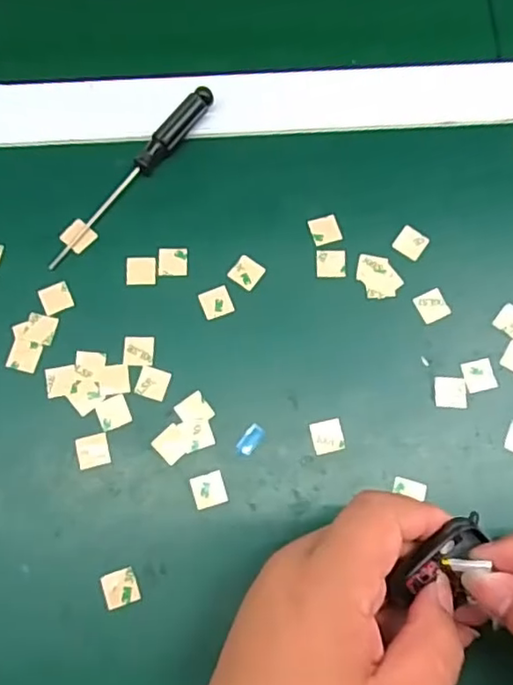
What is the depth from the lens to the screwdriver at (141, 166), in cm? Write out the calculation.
Edges: (211, 89), (50, 269)
True size across the view ≈ 13.3 cm
Size in pixels = √((211 - 50)² + (269 - 89)²) = 241 px
Focal length ≈ 610 px
Distance = focal length × true size / size in pixels = 610 × 13.3 / 241 = 33.7 cm
